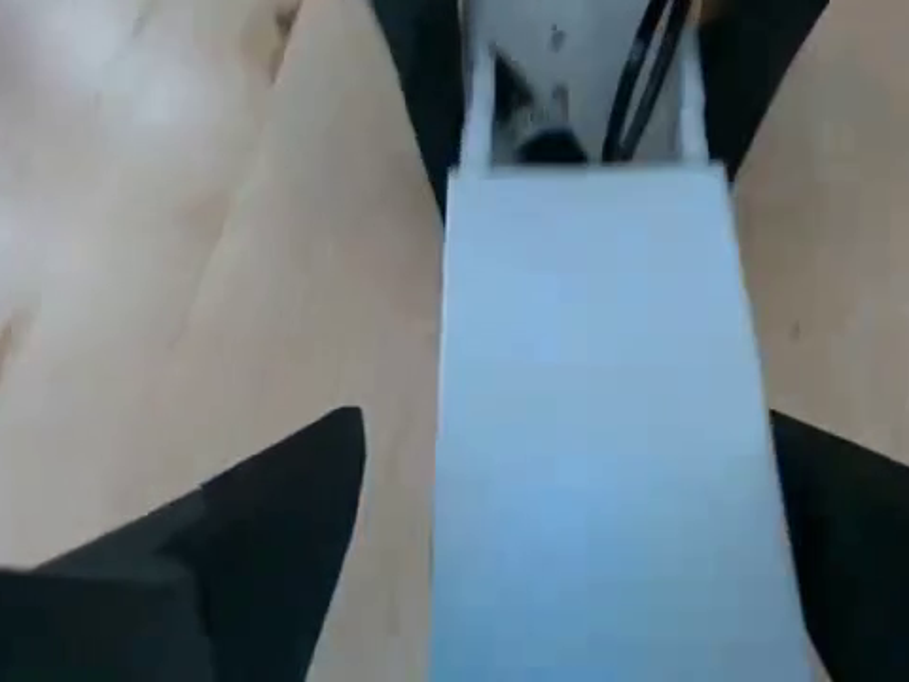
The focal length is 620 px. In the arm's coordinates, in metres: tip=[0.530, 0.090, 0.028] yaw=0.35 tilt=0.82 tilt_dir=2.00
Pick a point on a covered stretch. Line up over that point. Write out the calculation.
Covered stretch: pixel (601, 417)
Spot straight below the gripper: (550, 447)
Error right in the image ≈ 0.007 m
Error up in the image ≈ -0.001 m
Image right, in the arm's axes = (cos(yaw), sin(yaw)) = (cos(0.35), sin(0.35)) = (0.939, 0.343)
Image up, in the arm's axes = (-sin(yaw), cos(yaw)) = (-0.343, 0.939)
Move = error right × image right + error up × image up = 0.007 × (0.939, 0.343) + (-0.001) × (-0.343, 0.939) = (0.007, 0.001) m
Goal = tip + move = (0.530, 0.090) + (0.007, 0.001) = (0.537, 0.091) m
Distance to move = √(0.007² + 0.001²) = 0.007 m
Lined up already (within 0.02 m)? 0.007 < 0.02, so yes
